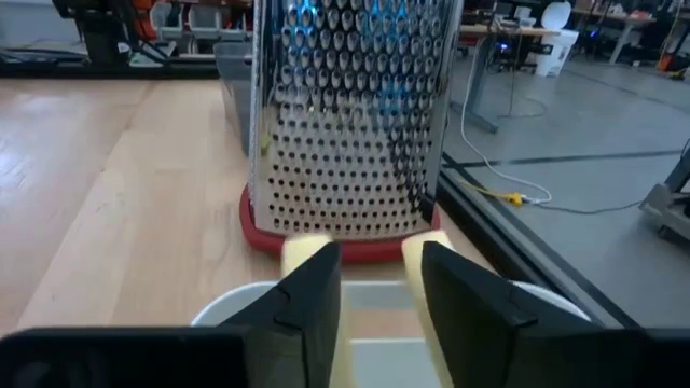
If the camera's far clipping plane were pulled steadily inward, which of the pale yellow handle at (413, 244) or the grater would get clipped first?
the grater
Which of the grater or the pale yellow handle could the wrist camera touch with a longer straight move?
the grater
